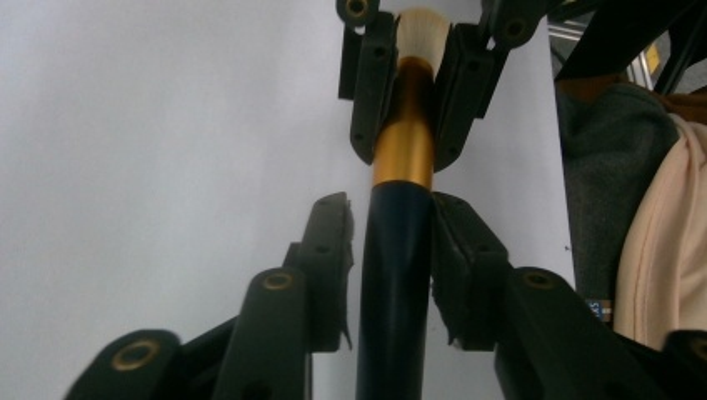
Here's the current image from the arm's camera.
The range from the camera to the spot at [95, 109] is 158 mm.
The 3D distance between the dark blue handle at pixel [394, 282] and the spot at [337, 247] comes to 14 mm.
The z-distance from the camera to the spot at [591, 155] is 243 mm.
Along the camera's viewing axis, the dark blue handle at pixel [394, 282] is 78 mm out.
The 3D distance between the spot at [14, 139] and the spot at [95, 109] comes to 32 mm.
From the lens, the spot at [5, 150] is about 145 mm away.
